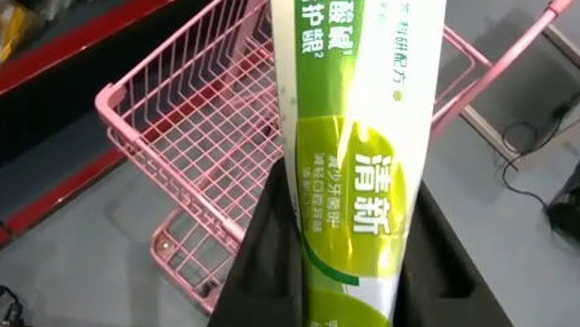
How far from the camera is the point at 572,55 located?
1876 millimetres

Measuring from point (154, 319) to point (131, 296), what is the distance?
0.286ft

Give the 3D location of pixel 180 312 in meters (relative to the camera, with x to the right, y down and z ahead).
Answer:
(-0.304, 0.414, 1.192)

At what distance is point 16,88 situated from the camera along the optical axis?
2.755 feet

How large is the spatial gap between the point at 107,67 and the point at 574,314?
5.262 feet

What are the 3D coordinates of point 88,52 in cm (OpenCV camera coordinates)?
(-41.9, -22.7, 92.5)

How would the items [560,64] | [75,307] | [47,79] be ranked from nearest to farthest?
[47,79], [75,307], [560,64]

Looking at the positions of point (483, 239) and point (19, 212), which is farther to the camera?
point (483, 239)

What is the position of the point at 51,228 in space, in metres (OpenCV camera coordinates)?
(-0.649, 0.179, 1.190)

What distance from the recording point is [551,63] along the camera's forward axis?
1850mm

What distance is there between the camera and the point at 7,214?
1088mm

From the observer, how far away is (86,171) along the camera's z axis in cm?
118.0

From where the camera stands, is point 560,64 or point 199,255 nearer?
point 199,255

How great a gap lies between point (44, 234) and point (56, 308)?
0.660ft

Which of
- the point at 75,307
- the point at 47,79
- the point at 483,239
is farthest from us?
the point at 483,239

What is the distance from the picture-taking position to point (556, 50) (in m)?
1.89

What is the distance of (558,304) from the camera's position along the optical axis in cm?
141.5

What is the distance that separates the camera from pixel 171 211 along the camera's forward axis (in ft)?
4.18

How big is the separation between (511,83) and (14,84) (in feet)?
5.54

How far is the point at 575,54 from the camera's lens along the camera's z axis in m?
1.86

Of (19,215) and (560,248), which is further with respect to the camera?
(560,248)

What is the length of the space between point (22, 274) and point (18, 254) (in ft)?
0.18

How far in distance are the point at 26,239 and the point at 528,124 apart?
174.4 centimetres
